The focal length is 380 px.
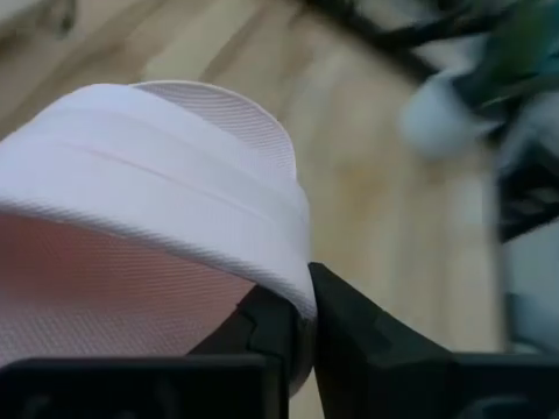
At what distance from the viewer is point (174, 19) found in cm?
40.4

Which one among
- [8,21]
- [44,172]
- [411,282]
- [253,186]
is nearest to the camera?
[44,172]

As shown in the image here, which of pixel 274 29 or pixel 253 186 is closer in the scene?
pixel 253 186

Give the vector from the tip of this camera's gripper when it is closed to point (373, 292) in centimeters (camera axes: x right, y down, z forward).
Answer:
(7.9, 5.5, 23.4)

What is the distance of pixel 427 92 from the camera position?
487mm

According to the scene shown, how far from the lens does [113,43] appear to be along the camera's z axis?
0.346m

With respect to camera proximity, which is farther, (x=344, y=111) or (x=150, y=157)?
(x=344, y=111)

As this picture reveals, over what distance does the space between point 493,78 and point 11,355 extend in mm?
505

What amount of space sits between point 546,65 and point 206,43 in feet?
1.205

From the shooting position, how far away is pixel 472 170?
54.6 cm

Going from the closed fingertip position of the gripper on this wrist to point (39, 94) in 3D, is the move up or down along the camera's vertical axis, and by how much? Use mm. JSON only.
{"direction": "up", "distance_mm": 110}

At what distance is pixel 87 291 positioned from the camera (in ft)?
0.413

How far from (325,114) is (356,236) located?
0.160m

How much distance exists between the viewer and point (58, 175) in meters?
0.073

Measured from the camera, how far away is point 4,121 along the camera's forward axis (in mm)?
259

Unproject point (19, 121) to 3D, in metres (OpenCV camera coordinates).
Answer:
(-0.190, -0.064, 0.265)

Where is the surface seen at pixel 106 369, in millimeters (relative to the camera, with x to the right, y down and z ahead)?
(-16, 15, 34)

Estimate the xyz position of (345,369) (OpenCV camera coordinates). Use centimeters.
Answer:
(1.1, 2.8, 6.6)

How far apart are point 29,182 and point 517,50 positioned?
1.599 ft

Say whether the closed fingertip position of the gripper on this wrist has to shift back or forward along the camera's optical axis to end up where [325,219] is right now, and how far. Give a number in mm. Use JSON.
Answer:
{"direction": "forward", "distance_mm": 252}

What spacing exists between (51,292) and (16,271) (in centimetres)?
1.3

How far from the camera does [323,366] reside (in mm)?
79

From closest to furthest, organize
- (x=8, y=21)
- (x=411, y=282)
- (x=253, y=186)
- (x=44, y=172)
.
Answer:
(x=44, y=172), (x=253, y=186), (x=8, y=21), (x=411, y=282)

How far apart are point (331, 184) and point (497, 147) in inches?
13.87

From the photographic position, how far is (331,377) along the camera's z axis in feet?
0.242

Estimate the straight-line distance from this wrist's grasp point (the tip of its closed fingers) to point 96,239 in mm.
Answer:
71
